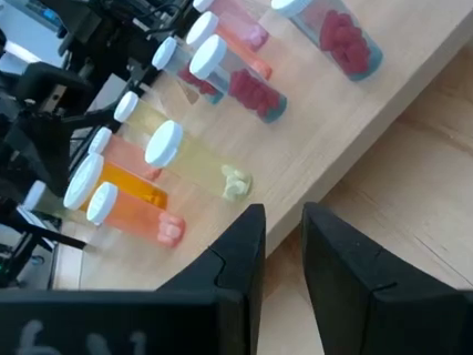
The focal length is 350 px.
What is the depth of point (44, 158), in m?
0.340
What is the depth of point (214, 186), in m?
0.220
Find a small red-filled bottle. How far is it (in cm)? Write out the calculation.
Position in the image: (117, 210)
Opposite edges: (92, 198), (180, 241)
Span in the image = √((180 - 92)² + (241 - 198)²) = 98 px
Actual span ≈ 7.0 cm
Distance = focal length × actual span / span in the image = 350 × 7.0 / 98 = 25.0 cm
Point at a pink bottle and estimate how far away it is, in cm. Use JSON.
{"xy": [214, 0], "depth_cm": 27.0}
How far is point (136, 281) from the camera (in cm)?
28.5
